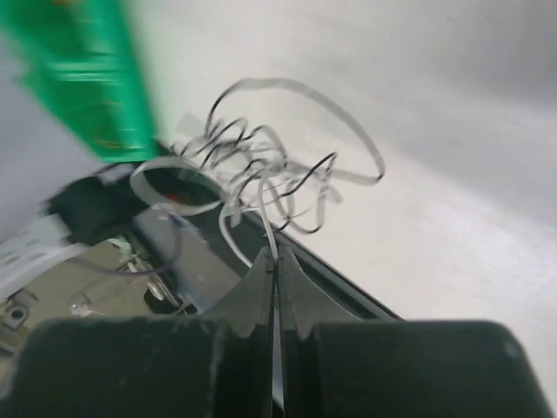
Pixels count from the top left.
Input: what's the real distance pixel (421,306) to pixel (250,248)
Output: approximately 22.4 cm
Input: Pixel (440,234) or pixel (250,248): which one is farther away from the camera?
Output: pixel (250,248)
Input: I need to know which is nearer the camera, pixel (421,306) or pixel (476,288).
Output: pixel (476,288)
Input: Please tell me whether pixel (244,323) or pixel (338,163) is farther from the camera.
Output: pixel (338,163)
Input: Pixel (123,208): more than 20 cm from the lens or not?
Output: yes
